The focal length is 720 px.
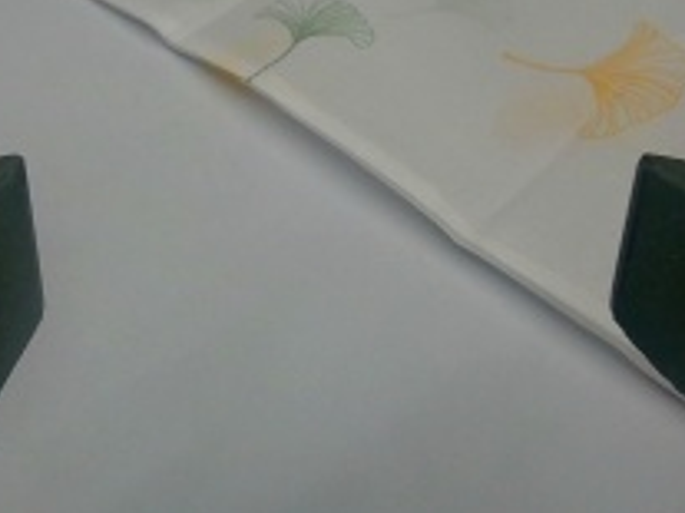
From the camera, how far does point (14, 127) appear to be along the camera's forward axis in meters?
0.277

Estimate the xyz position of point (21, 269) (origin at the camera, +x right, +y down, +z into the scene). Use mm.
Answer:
(-43, 2, 93)

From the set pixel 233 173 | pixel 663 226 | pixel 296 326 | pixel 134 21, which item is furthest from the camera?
pixel 134 21

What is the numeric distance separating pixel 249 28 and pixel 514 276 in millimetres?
168

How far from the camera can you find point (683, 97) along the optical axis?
26.8cm

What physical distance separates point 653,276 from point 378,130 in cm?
17.6

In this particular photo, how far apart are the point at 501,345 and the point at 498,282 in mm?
23

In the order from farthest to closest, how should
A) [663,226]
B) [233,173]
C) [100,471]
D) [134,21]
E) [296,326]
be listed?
1. [134,21]
2. [233,173]
3. [296,326]
4. [100,471]
5. [663,226]

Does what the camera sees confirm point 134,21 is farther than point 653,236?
Yes

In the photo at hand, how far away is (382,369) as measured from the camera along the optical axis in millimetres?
198

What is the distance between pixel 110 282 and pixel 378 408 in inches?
3.61

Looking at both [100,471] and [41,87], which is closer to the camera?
[100,471]

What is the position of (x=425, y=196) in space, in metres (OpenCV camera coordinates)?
(0.027, -0.020, 0.240)

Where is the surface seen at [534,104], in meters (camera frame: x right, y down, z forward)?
(0.070, -0.056, 0.268)

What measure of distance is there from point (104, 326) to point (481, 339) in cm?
10.8

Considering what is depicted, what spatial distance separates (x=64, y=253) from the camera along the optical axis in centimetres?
22.8

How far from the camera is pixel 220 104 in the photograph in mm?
285

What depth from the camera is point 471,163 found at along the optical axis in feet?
0.819

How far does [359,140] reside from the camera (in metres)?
0.259

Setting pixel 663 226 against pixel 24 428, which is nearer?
pixel 663 226

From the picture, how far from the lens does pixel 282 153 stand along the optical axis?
26.3cm

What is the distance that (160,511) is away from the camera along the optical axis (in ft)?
0.556
